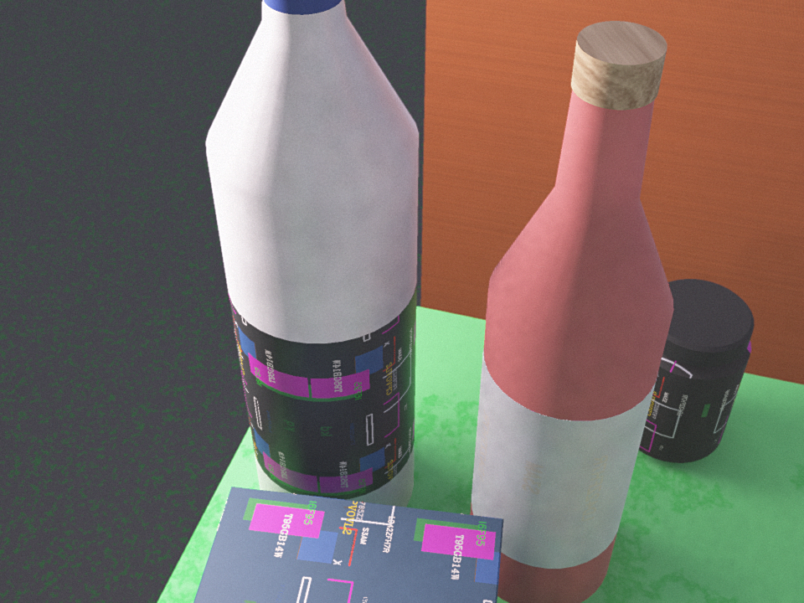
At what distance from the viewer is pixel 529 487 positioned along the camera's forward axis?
450mm

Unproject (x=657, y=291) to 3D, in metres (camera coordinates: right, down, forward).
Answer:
(0.100, -0.004, 0.393)

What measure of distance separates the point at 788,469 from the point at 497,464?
0.723 ft

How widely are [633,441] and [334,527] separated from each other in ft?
0.46

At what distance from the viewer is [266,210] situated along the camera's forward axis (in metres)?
0.39

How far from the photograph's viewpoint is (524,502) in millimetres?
459

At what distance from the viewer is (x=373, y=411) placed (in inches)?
18.90

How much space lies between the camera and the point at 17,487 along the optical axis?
159.3 cm

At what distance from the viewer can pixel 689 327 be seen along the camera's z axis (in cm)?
53.0

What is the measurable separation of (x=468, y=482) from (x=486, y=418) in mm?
133

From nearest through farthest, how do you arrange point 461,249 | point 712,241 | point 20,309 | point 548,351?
point 548,351 < point 712,241 < point 461,249 < point 20,309

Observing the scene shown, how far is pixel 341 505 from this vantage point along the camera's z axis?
0.47m

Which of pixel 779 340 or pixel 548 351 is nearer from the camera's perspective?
pixel 548 351

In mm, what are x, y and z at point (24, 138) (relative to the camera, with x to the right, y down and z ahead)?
(-865, -373, 2308)

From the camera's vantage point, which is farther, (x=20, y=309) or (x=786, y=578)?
(x=20, y=309)

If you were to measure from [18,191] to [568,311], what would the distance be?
2.00m

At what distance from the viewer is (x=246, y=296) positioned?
17.21 inches
